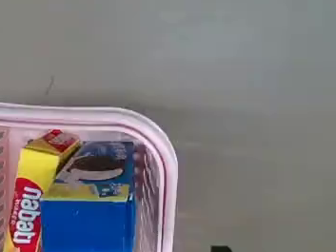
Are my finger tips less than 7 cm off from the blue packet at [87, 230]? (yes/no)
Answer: no
